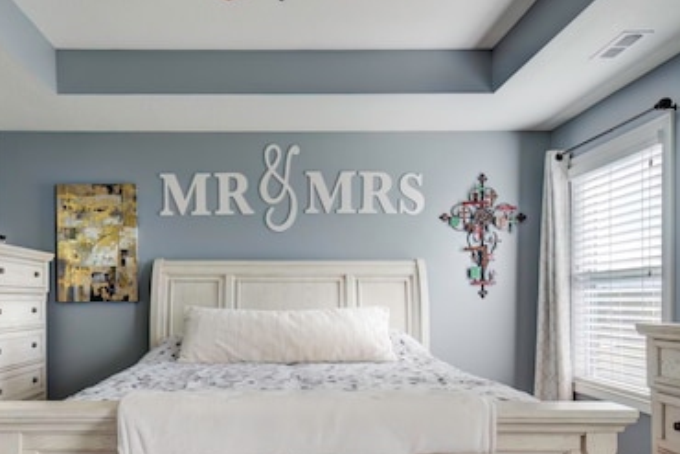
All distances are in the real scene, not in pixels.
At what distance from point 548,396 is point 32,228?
3.82 m

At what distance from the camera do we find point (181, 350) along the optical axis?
3.13 m

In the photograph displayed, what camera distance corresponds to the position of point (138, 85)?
3186 millimetres

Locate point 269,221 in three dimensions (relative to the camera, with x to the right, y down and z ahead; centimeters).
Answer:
(-53, -4, 392)

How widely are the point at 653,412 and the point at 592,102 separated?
2.02 metres

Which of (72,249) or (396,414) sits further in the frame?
(72,249)

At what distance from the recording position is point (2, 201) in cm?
367

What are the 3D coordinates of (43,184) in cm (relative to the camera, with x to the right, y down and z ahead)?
(-219, -32, 373)

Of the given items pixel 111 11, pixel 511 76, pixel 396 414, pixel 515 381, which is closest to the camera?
pixel 396 414

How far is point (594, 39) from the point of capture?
2.80 meters

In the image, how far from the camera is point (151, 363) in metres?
2.99

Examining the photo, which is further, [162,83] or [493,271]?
[493,271]

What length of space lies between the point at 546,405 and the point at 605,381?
6.92ft

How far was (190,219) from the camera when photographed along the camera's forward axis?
3850mm

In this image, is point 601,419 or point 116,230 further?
point 116,230

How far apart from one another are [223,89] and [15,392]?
7.39ft

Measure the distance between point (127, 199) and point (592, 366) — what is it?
11.0ft

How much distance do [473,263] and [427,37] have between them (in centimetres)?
166

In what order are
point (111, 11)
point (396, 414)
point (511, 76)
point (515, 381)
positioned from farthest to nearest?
point (515, 381) > point (511, 76) > point (111, 11) > point (396, 414)

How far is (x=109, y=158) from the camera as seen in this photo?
150 inches

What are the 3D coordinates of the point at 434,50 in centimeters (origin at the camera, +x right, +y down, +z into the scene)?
(54, -105, 346)

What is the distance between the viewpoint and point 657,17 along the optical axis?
2625 mm

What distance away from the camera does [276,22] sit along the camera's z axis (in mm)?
2973
